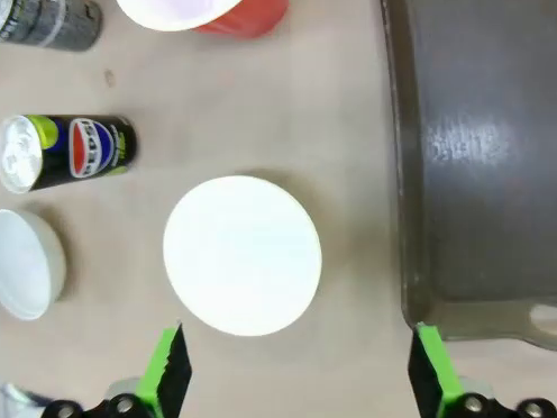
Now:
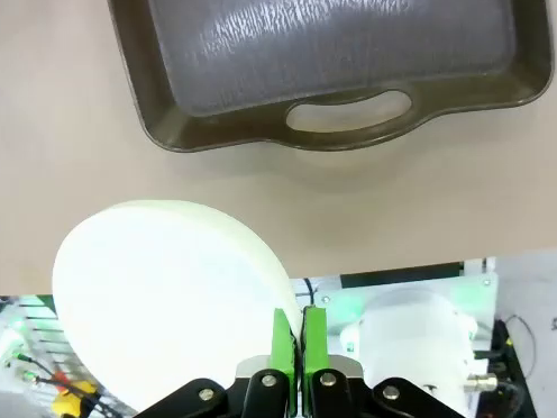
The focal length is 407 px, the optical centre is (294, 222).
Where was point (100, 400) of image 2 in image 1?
out of view
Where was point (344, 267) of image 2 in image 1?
out of view
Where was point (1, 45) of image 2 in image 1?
[206, 161]
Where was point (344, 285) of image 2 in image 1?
out of view
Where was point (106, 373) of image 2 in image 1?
out of view
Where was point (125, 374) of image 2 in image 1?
out of view
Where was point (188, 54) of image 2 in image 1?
[453, 242]
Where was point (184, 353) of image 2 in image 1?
out of view
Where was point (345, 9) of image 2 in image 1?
out of view
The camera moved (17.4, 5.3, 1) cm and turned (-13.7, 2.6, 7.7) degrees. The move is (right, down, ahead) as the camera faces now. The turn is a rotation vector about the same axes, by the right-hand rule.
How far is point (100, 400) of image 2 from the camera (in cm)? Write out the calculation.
Match in image 1: out of view, so can't triangulate
Depth ≈ 73.6 cm
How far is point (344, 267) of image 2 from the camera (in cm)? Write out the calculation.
Match in image 1: out of view, so can't triangulate
Depth ≈ 33.8 cm
